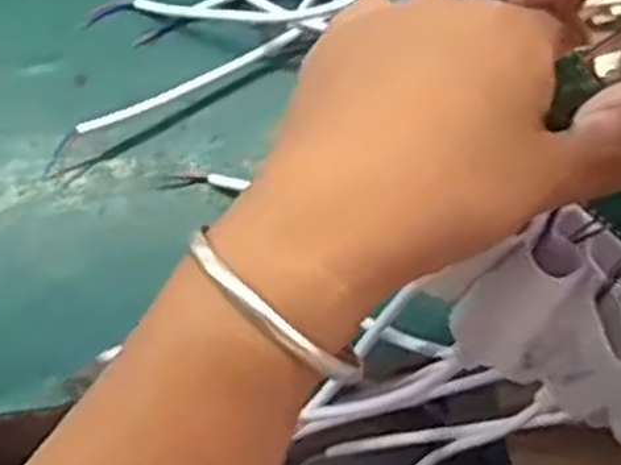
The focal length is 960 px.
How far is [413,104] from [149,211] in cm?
23.1

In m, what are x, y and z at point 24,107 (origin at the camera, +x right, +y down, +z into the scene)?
(-0.136, -0.061, 0.478)

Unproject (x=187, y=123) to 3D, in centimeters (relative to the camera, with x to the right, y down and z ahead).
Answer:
(-5.7, -5.2, 46.3)

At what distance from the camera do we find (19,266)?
1.499 feet

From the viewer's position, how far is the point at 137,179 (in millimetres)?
458

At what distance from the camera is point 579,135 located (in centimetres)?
25.1

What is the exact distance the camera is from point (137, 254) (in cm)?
45.2

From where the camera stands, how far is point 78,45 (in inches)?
19.06

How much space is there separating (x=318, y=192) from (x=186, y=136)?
22.8 centimetres

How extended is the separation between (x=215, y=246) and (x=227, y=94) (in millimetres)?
225

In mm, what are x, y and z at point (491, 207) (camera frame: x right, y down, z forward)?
(48, -7, 249)

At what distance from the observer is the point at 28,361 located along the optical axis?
17.50 inches

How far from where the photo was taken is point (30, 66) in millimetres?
483

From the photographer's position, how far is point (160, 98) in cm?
46.9

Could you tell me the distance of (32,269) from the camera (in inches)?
17.94

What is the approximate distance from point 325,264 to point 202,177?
222mm

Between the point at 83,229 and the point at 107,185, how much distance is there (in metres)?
0.02

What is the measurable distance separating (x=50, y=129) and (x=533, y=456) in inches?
10.61
